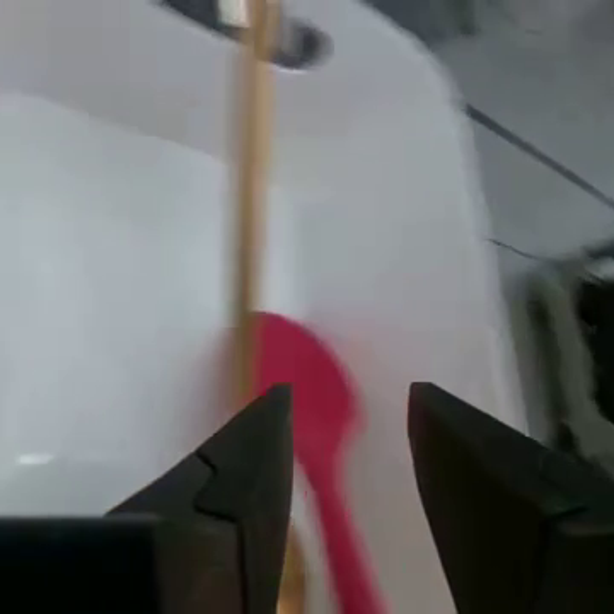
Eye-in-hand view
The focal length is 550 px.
Question: What is the depth gap between the gripper fingertips and the white tub at pixel <63, 398>, along the approach direction only (inches)?
Answer: 1.4in

Question: Along the line the hand is pointing, how far ahead of the fingertips does the red spoon at pixel <295, 360> lie (inches)?
Answer: 3.1in

Question: Does the extended centerline of the gripper come within 0.7in of the red spoon at pixel <295, 360>? Return a boolean.
Answer: false

